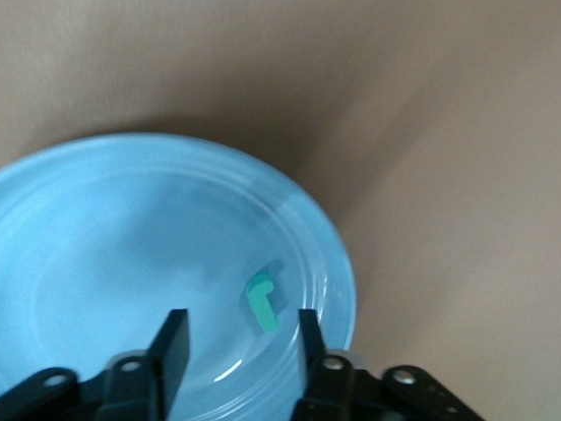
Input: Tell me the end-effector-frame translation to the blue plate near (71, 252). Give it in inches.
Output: 3 inches to the left; 1 inch up; 1 inch forward
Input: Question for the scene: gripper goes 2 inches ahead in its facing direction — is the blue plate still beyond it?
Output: no
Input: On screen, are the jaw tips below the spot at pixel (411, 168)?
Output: yes
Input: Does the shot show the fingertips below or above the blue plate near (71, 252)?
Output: below
